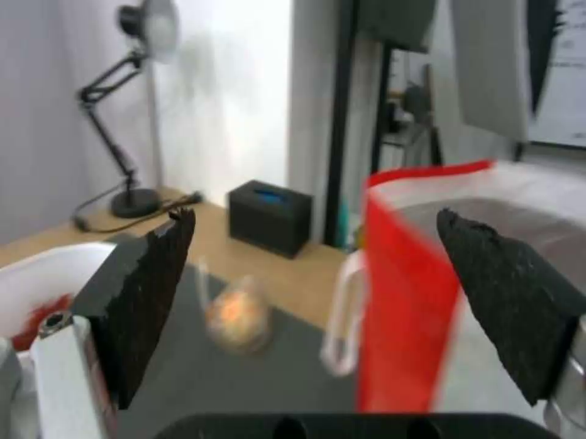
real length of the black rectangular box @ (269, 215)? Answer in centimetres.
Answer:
21.5 cm
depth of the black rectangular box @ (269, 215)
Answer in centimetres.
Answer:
73.5 cm
